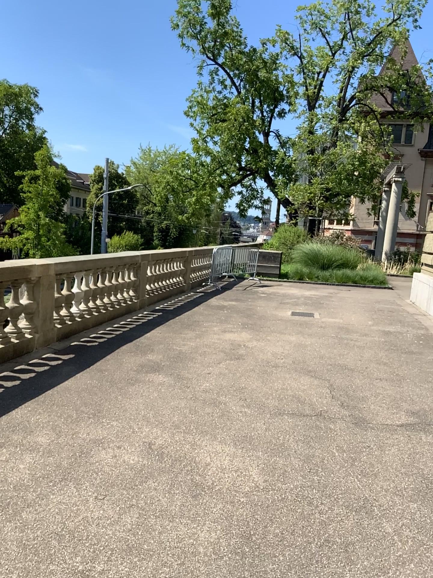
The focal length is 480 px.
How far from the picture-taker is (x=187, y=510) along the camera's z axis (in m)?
2.67

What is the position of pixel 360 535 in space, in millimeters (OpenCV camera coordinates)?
(763, 1325, 2533)

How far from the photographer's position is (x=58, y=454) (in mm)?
3264

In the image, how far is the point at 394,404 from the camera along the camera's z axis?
422cm

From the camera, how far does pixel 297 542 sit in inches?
95.7

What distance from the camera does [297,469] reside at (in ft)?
10.3

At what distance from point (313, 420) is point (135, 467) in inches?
60.4

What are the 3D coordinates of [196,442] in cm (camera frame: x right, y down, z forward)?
(-14, 118, 357)

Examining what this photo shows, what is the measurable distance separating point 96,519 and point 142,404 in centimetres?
170

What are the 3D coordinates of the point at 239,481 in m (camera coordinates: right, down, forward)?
(0.15, 1.23, 3.00)

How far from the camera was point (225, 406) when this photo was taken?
4.31m

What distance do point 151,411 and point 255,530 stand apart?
1820mm

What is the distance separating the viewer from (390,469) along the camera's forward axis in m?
3.17

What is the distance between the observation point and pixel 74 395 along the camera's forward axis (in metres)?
4.24

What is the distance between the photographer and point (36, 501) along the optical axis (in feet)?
9.02
